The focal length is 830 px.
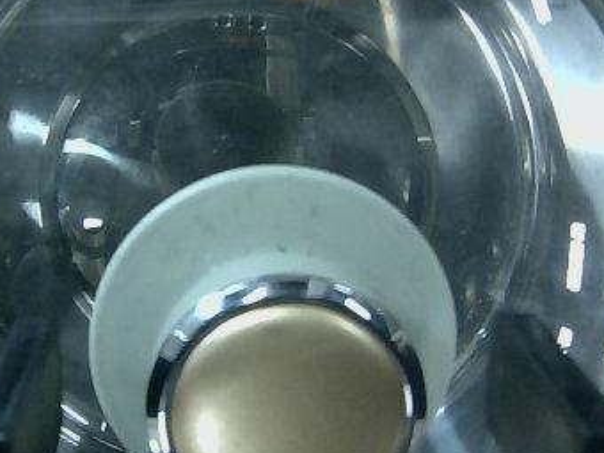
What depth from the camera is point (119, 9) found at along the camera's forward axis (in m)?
0.138

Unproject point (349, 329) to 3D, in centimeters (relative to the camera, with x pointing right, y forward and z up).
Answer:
(0.7, 13.0, -1.6)

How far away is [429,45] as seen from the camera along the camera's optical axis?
0.270 meters

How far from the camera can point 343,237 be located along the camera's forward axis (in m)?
0.144

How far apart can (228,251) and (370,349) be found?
28 mm

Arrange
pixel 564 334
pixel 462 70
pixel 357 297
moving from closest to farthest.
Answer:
pixel 357 297
pixel 564 334
pixel 462 70

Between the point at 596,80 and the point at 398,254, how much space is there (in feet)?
0.178

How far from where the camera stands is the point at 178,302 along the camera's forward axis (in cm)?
13.7

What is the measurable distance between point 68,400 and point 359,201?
0.339 ft

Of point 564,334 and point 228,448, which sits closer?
point 228,448

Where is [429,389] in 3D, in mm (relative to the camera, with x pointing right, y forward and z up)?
(22, 150, -28)

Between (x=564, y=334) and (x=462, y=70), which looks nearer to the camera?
(x=564, y=334)

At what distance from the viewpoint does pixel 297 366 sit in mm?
131

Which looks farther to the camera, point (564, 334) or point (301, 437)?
point (564, 334)

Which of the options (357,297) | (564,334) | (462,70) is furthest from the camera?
(462,70)

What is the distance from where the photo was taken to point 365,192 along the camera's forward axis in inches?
5.92

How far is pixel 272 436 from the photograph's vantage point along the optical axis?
133 mm

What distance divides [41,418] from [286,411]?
0.126 feet

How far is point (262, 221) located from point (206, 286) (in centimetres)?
1.5

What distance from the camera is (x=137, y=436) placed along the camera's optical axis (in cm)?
14.7

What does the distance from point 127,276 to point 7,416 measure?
3.9cm

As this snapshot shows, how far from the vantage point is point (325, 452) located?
134mm

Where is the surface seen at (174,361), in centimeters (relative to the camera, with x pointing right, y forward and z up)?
(-2.0, 13.0, -2.1)
